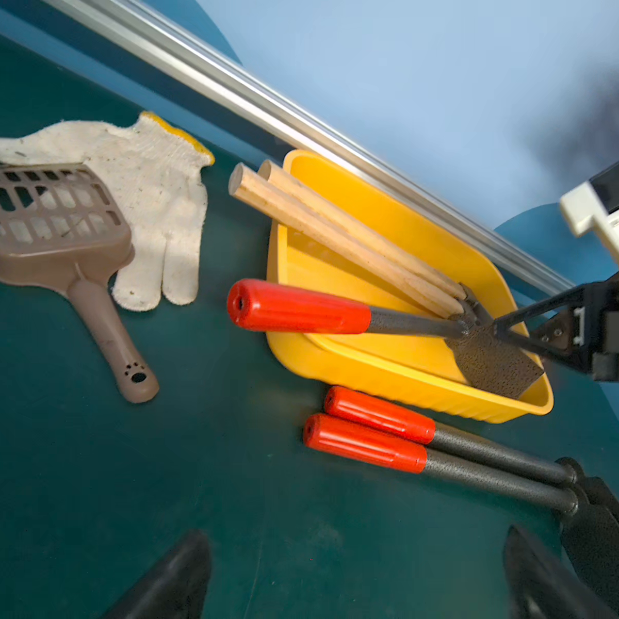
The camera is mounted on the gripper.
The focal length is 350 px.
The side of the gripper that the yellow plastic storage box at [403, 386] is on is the right.
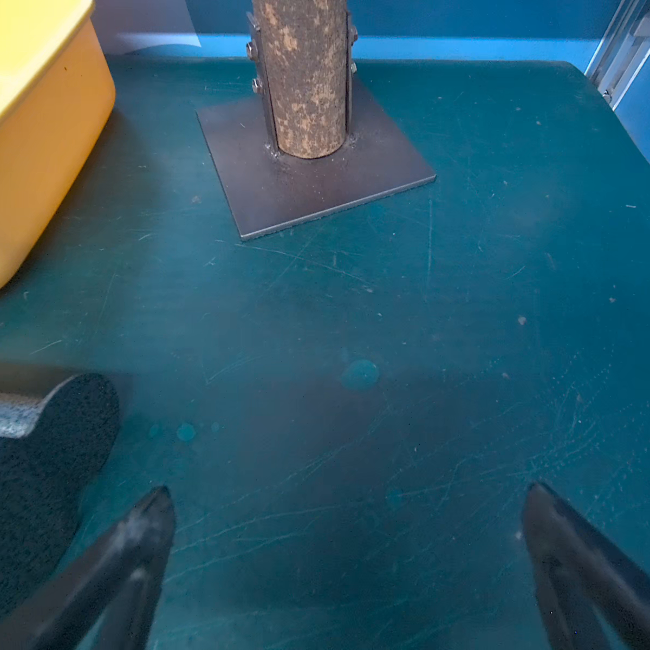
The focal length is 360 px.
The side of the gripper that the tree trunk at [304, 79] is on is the left.
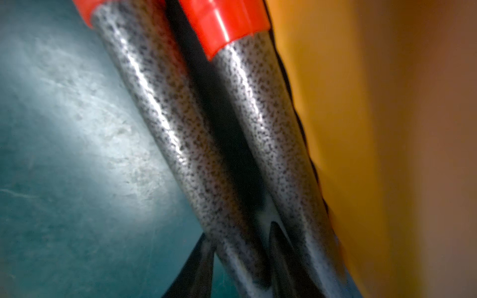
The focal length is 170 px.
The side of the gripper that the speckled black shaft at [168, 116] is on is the left.
